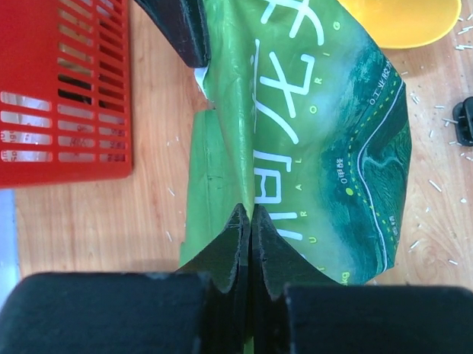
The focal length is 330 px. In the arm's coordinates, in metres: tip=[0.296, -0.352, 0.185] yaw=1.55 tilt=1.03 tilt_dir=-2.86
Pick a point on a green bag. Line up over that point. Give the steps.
Green bag: pixel (303, 144)
Spot straight below the gripper: (334, 204)
Error right in the image ≈ 0.017 m (measured parallel to the ground, though from here the point appears left of the landing spot)
Error up in the image ≈ 0.034 m
Image right, in the arm's axes = (cos(yaw), sin(yaw)) = (cos(1.55), sin(1.55)) = (0.021, 1.000)
Image up, in the arm's axes = (-sin(yaw), cos(yaw)) = (-1.000, 0.021)
Move = error right * image right + error up * image up = 0.017 * (0.021, 1.000) + 0.034 * (-1.000, 0.021) = (-0.034, 0.018) m
Goal = tip + move = (0.296, -0.352) + (-0.034, 0.018) = (0.262, -0.334) m
Length of the move = sqrt((-0.034)^2 + 0.018^2) = 0.038 m
Lined up before the move (within 0.02 m)? 0.038 >= 0.02, so no
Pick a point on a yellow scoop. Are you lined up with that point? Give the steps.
Yellow scoop: pixel (406, 17)
Spot straight below the gripper: (334, 204)
Error right in the image ≈ 0.064 m
Error up in the image ≈ 0.144 m
Image right, in the arm's axes = (cos(yaw), sin(yaw)) = (cos(1.55), sin(1.55)) = (0.021, 1.000)
Image up, in the arm's axes = (-sin(yaw), cos(yaw)) = (-1.000, 0.021)
Move = error right * image right + error up * image up = 0.064 * (0.021, 1.000) + 0.144 * (-1.000, 0.021) = (-0.143, 0.067) m
Goal = tip + move = (0.296, -0.352) + (-0.143, 0.067) = (0.153, -0.285) m
Length of the move = sqrt((-0.143)^2 + 0.067^2) = 0.158 m
Lined up (within 0.02 m)? 0.158 >= 0.02, so no
